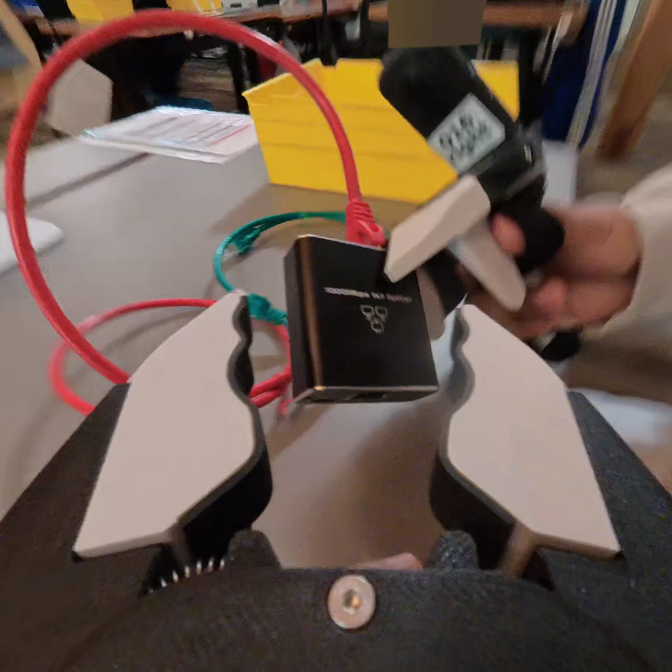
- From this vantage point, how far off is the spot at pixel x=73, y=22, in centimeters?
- 206.1 centimetres
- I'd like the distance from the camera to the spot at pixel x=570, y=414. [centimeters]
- 7.9 centimetres
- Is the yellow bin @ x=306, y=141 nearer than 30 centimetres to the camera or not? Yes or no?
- No
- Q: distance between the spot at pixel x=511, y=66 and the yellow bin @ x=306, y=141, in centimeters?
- 28.8 centimetres
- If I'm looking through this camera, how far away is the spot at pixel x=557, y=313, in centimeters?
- 21.4 centimetres
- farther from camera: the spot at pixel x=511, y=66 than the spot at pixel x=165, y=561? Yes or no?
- Yes
